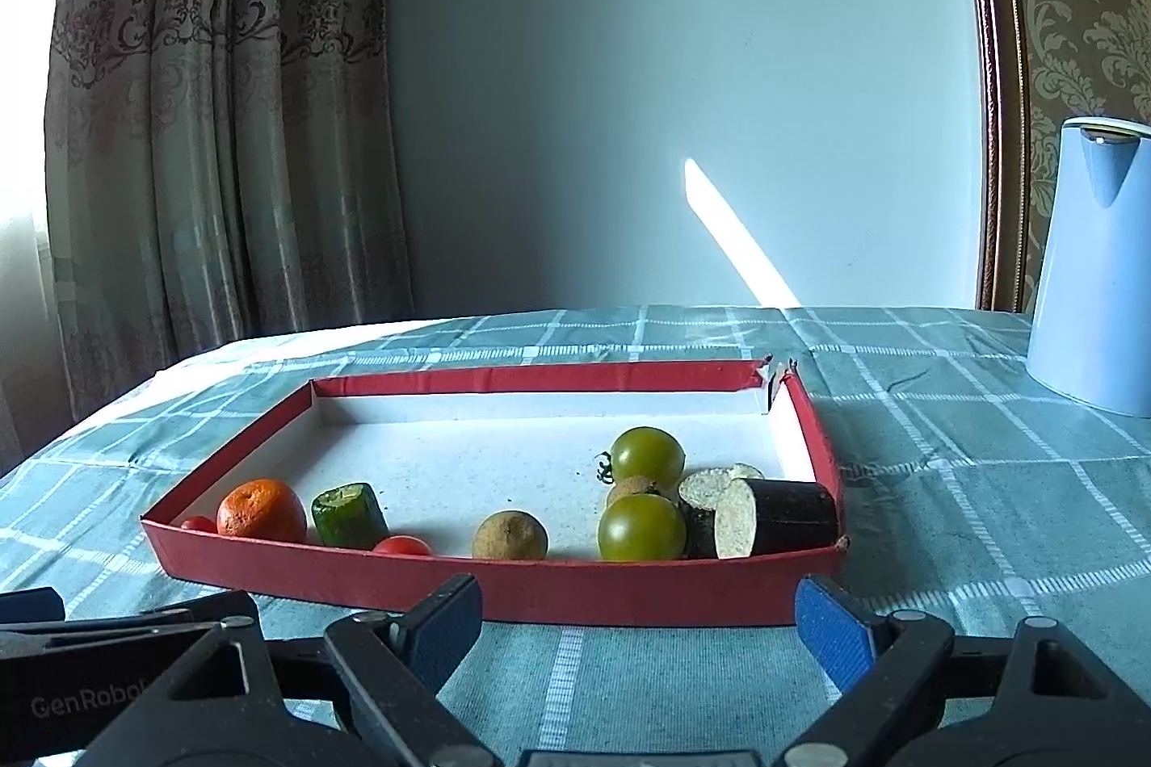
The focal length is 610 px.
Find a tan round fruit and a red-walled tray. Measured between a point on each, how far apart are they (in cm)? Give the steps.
Tan round fruit: pixel (505, 536), depth ≈ 22.6 cm
Red-walled tray: pixel (586, 398), depth ≈ 37.1 cm
Difference across the image ≈ 6.5 cm
Depth difference = 37.1 − 22.6 = 14.5 cm
Straight-line distance = √(difference across the image² + depth difference²) = √(6.5² + 14.5²) = 15.9 cm
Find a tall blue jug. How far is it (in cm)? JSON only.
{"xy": [1106, 343], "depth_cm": 35.7}
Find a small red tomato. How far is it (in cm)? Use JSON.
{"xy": [401, 543], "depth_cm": 21.9}
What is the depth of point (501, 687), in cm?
18.6
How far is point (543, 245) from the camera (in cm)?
120.6
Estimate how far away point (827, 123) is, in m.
0.932
